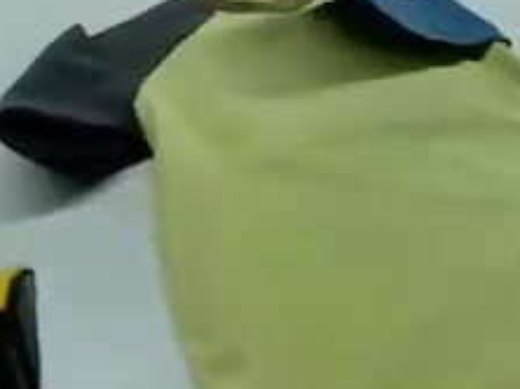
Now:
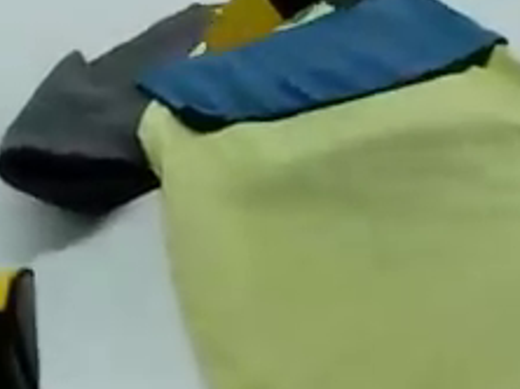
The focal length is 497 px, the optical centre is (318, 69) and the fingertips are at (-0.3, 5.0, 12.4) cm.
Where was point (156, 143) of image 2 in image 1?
[151, 115]
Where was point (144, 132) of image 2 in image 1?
[140, 104]
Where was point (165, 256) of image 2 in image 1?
[152, 226]
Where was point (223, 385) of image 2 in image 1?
[201, 356]
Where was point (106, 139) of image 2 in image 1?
[102, 107]
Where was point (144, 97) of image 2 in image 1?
[142, 71]
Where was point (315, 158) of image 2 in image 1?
[308, 140]
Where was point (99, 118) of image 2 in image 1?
[97, 87]
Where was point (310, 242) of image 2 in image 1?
[298, 220]
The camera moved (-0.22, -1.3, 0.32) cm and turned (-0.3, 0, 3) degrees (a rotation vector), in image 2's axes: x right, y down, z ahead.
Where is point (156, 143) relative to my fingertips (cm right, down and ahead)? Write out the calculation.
Match in image 1: (151, 115)
Lens distortion: small
Corrected for the turn = (151, 115) rotated by (0.3, 0, -3) degrees = (154, 121)
Parallax in y = 121 - 143 = -22 px
Pixels from centre = 121 - 69 = 52 px
Depth = (focal length * move down - pixels from centre * move ahead) / parallax = (497 * (-1.3) - 52 * 0.32) / (-22) = (-646.1 - 16.64) / (-22) = -662.74 / (-22) = 30.1 cm
Right of the camera: about -10.2 cm
Down from the camera: about 4.7 cm
From the fingertips = (right, down, depth) - fingertips = (-10.2, 4.7, 30.1) - (-0.3, 5.0, 12.4) = (-9.9, -0.3, 17.7) cm
Would the fingertips close on that exact spot? no
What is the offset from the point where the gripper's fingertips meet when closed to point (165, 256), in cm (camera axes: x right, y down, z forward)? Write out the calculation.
Match in image 1: (152, 226)
Lens distortion: too large to triangulate
Depth by eye: about 23.9 cm
Right of the camera: about -8.0 cm
Down from the camera: about 9.8 cm
From the fingertips = (right, down, depth) - fingertips = (-8.0, 9.8, 23.9) - (-0.3, 5.0, 12.4) = (-7.7, 4.8, 11.5) cm
Would the fingertips close on that exact spot? no
